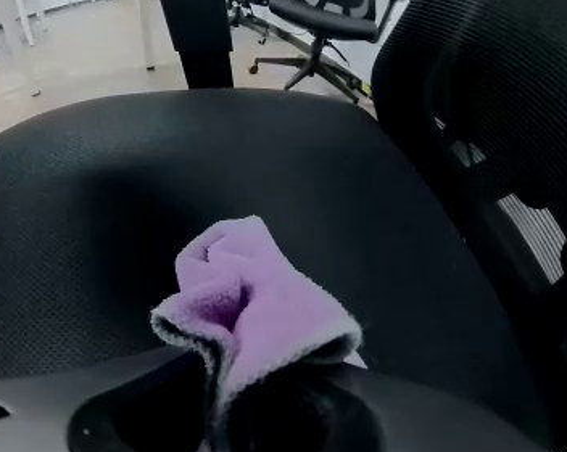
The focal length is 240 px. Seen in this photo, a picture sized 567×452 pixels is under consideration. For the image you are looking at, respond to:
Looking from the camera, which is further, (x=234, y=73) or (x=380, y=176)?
(x=234, y=73)

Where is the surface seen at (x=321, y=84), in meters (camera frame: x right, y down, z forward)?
(0.262, -0.886, 1.433)

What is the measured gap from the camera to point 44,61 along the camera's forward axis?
1.07 meters

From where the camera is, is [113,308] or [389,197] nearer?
[113,308]

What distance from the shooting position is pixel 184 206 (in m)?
0.14

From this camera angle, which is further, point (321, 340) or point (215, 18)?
point (215, 18)

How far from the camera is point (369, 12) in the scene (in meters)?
1.11

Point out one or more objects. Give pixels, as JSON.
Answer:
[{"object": "purple cloth", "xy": [253, 298]}]

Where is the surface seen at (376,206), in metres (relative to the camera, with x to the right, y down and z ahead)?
(0.074, -0.015, 0.195)

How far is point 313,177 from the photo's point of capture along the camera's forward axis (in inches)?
7.21

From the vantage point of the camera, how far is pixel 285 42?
186.9 centimetres

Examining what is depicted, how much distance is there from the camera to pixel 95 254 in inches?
4.22

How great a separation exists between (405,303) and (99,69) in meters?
1.82

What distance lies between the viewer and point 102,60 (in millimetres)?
1158

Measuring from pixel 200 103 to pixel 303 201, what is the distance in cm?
12.0

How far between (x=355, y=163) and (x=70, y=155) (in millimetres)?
226

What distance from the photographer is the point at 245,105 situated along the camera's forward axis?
0.654 feet

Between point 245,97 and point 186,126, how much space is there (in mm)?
69
